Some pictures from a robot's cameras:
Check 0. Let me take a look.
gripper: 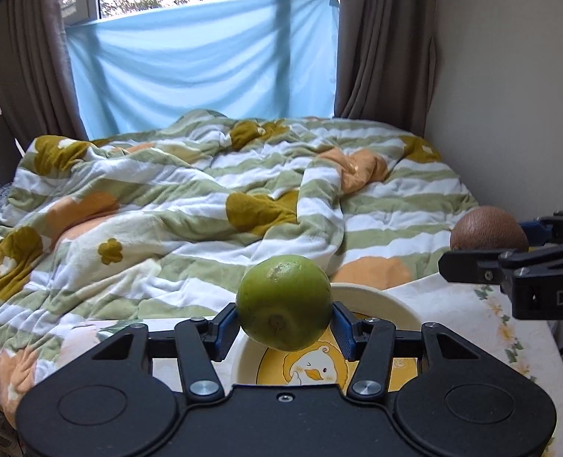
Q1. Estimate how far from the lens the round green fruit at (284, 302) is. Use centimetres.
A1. 11.3 cm.

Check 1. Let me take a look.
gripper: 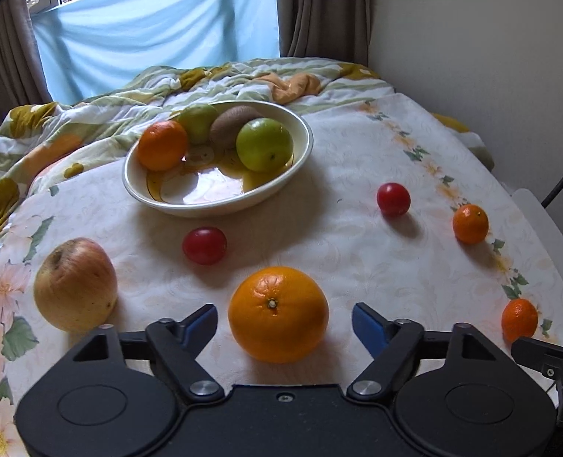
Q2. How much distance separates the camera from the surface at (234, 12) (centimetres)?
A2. 106.7 cm.

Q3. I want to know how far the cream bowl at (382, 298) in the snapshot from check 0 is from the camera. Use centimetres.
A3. 25.8 cm.

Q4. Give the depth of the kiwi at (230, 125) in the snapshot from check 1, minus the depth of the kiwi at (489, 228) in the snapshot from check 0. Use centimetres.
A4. 14.6 cm.

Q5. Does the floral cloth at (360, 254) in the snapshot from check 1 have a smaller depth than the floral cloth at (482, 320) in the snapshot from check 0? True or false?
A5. True.

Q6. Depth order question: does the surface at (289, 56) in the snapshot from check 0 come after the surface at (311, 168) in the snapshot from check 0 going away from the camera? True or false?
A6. True.

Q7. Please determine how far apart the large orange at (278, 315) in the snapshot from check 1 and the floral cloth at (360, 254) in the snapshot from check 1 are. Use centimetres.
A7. 10.4 cm.

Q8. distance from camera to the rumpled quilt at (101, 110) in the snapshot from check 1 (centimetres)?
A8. 69.6 cm.

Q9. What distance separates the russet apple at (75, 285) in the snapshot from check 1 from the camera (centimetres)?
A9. 13.7 cm.

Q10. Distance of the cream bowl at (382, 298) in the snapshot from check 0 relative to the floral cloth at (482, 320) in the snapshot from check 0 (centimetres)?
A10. 15.2 cm.

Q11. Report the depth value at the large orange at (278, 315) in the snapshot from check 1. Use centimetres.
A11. 12.9 cm.

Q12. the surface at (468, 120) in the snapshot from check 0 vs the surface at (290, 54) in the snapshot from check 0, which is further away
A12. The surface at (290, 54) in the snapshot from check 0.

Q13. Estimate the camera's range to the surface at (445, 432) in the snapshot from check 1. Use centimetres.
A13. 3.8 cm.

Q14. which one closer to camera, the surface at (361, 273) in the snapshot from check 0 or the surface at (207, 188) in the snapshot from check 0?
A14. The surface at (361, 273) in the snapshot from check 0.

